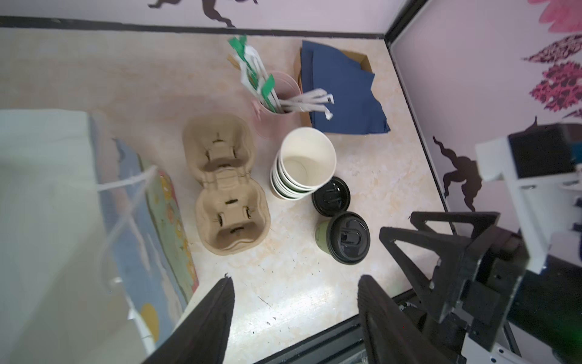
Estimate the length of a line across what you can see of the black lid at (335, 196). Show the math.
Real size ≈ 9.3 cm
Edge pixels: (318, 211), (347, 186)
Apparent size = √((347 - 318)² + (211 - 186)²) = 38 px
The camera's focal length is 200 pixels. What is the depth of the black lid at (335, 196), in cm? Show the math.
Depth = focal length · real size / apparent size = 200 · 9.3 / 38 = 48.9 cm
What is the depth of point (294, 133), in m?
0.311
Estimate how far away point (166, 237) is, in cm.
30.8
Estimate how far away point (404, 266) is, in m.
0.198
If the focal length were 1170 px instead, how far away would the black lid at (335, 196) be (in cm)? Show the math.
Depth = focal length · real size / apparent size = 1170 · 9.3 / 38 = 286.3 cm
